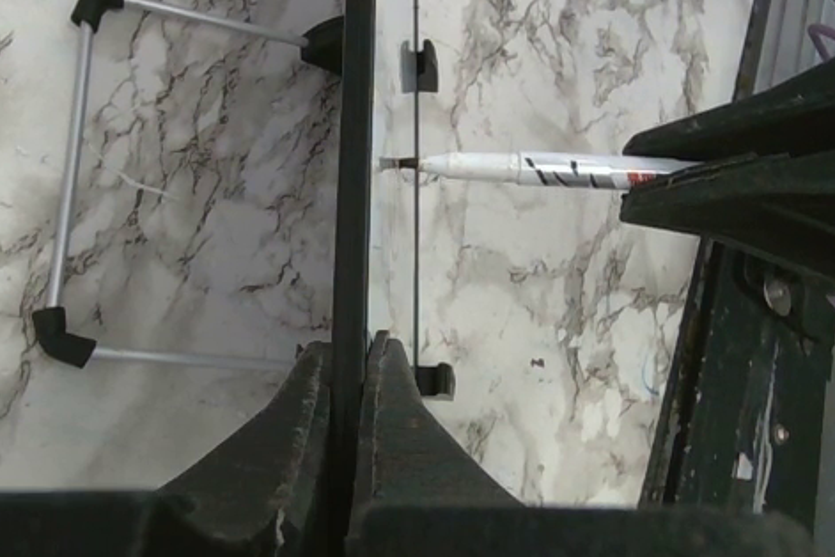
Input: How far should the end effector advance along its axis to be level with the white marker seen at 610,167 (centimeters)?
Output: To be level with the white marker seen at 610,167, the gripper must still advance 7.5 cm.
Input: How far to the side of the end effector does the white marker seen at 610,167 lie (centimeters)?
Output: The off-center distance of the white marker seen at 610,167 from the gripper centerline is 6.9 cm to the right.
